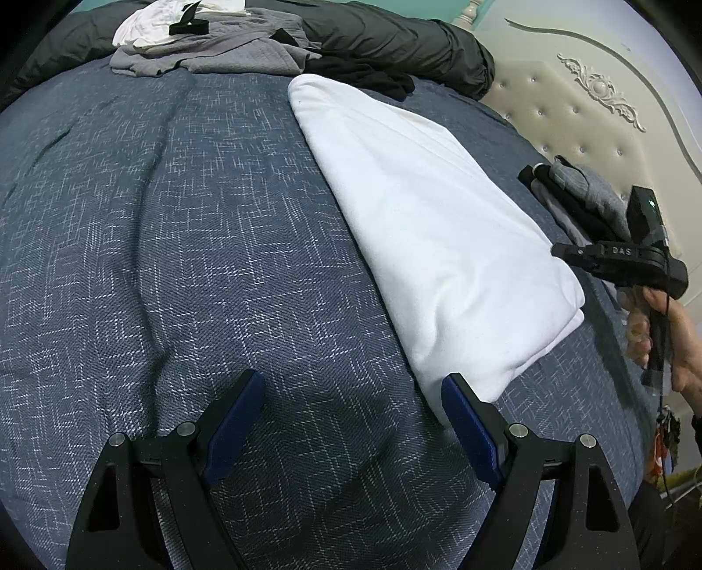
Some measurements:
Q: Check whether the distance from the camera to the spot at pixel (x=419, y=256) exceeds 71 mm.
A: Yes.
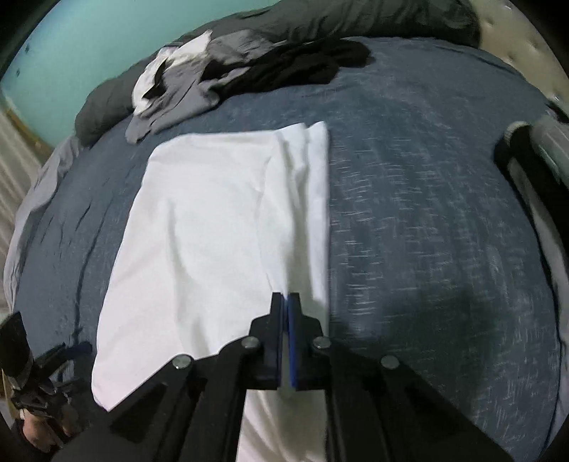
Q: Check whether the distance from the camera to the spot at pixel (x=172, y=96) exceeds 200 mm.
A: Yes.
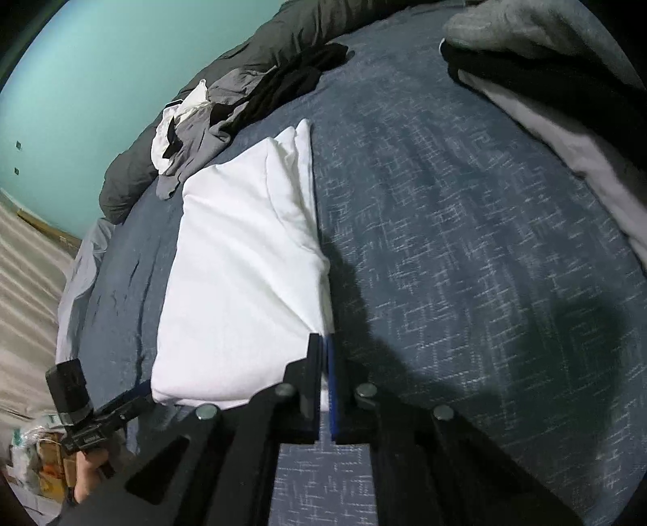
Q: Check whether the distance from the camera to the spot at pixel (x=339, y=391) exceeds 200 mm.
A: No.
